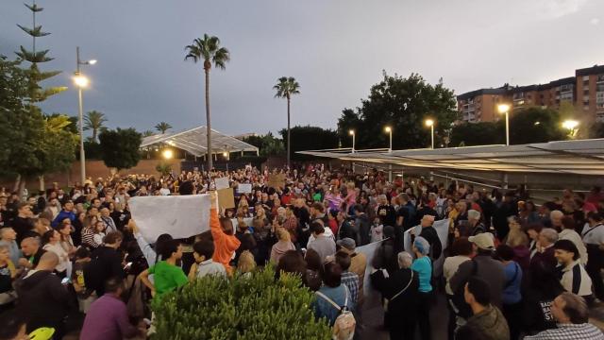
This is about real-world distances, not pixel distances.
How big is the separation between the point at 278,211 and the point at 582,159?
6247 mm

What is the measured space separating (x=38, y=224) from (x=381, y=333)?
6.38 metres

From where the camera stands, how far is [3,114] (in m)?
17.1

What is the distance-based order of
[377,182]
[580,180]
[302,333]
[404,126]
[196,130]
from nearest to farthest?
[302,333] < [580,180] < [377,182] < [404,126] < [196,130]

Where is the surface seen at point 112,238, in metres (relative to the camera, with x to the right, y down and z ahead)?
(-2.43, 0.88, 4.68)

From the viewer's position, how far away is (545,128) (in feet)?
151

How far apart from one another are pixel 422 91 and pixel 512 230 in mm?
36864

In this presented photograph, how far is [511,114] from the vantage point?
57.6 meters

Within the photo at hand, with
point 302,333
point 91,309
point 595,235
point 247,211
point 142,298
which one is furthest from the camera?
point 247,211

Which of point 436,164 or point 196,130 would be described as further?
point 196,130

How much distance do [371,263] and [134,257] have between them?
3.53m

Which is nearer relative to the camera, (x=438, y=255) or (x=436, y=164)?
(x=438, y=255)

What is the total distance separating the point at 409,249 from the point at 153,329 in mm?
4552

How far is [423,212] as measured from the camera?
7.77 meters

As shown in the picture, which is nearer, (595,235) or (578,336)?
(578,336)

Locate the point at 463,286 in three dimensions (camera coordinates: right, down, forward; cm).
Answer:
(169, 122, 382)

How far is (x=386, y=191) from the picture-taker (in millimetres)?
13297

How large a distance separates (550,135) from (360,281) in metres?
51.5

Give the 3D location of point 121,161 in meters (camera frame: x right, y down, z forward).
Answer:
(-17.38, -0.86, 35.12)

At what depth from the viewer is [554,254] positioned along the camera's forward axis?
4.16 meters

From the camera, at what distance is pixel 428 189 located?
1344 cm

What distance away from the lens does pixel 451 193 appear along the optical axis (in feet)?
37.1

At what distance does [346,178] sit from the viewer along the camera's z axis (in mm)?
22031
